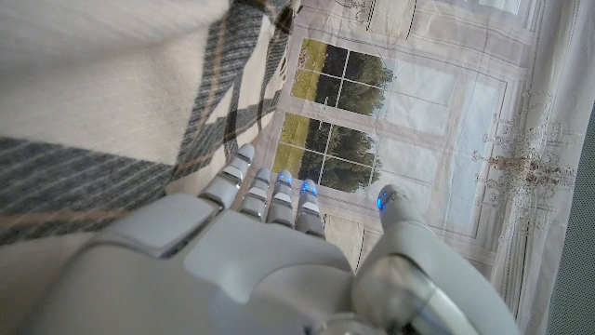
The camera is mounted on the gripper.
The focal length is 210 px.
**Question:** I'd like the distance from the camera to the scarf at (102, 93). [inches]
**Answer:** 4.0 inches

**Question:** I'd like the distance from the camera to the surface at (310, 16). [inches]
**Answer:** 21.7 inches

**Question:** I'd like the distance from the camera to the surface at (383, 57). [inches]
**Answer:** 21.5 inches

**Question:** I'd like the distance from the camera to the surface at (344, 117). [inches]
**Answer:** 21.5 inches

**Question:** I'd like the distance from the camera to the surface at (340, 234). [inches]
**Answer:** 21.0 inches

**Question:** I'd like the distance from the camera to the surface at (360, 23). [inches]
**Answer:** 21.7 inches

